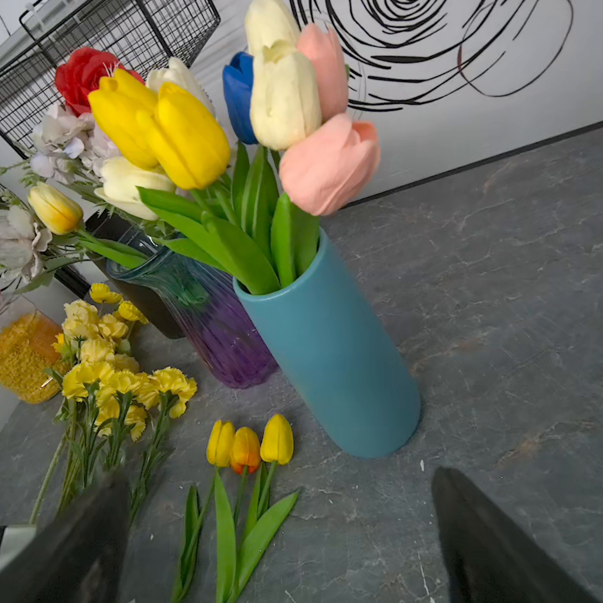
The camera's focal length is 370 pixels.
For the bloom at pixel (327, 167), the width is 3.1 centimetres.
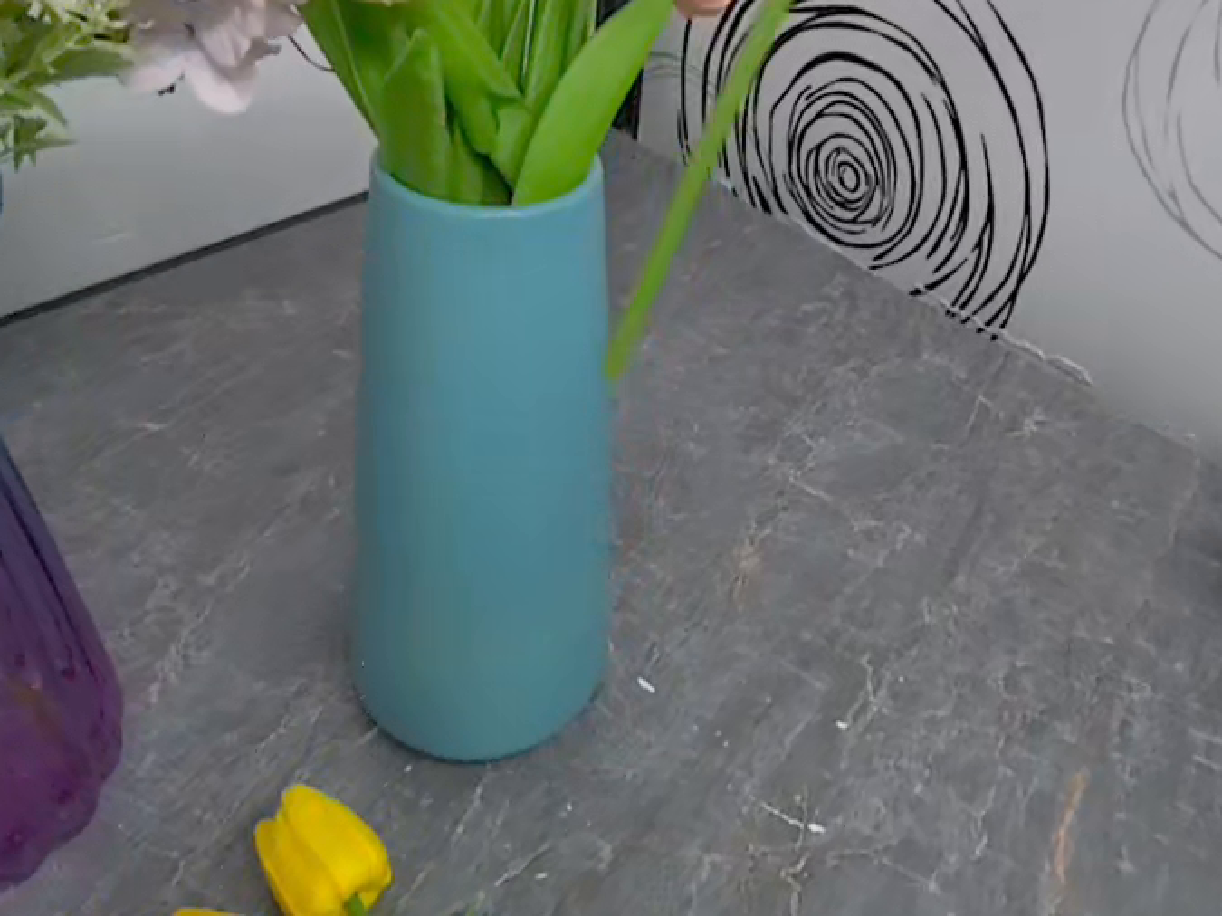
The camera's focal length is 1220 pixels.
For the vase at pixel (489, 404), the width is 8.5 centimetres.
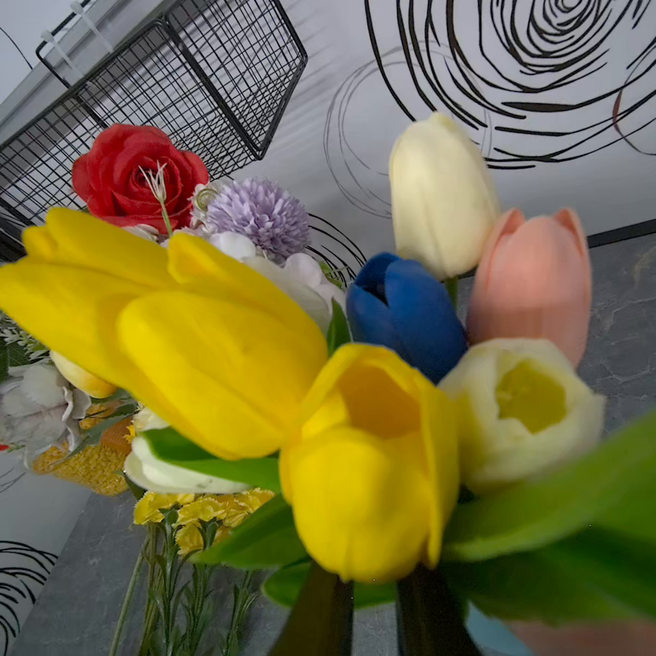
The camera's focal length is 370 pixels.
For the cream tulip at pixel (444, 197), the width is 2.9 centimetres.
